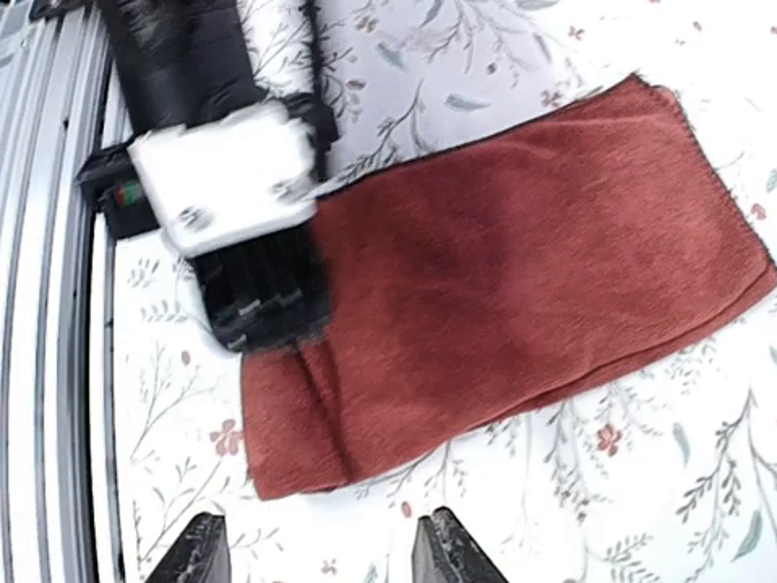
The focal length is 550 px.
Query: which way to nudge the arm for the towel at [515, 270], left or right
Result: Right.
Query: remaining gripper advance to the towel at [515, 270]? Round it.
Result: 16cm.
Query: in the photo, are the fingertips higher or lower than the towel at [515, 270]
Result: Lower.
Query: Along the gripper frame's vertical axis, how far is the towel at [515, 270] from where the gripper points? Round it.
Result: 3cm down.
